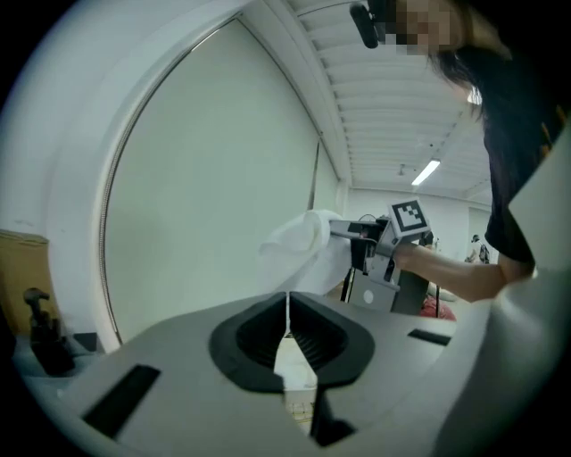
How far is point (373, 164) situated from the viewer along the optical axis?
2571mm

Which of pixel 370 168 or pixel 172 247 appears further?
pixel 370 168

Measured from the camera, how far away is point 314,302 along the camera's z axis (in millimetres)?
84

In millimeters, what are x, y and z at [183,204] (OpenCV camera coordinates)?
(-400, -84, 446)

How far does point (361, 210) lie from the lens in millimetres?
3489

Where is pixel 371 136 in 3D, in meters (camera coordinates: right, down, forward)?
(1.457, -1.540, 1.802)

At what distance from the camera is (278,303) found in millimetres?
93

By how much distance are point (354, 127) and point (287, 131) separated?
1.49 m

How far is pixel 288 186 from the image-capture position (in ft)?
3.78

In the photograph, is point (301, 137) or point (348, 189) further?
point (348, 189)

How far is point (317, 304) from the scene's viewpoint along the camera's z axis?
80 mm

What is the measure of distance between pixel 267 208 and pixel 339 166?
2338 mm

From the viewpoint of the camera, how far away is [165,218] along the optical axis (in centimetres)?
38.8

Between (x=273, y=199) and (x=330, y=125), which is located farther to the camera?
(x=330, y=125)

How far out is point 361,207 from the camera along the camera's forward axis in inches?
137.65

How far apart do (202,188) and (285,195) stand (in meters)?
0.71

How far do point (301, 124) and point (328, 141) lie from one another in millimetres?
864

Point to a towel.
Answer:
(298, 251)
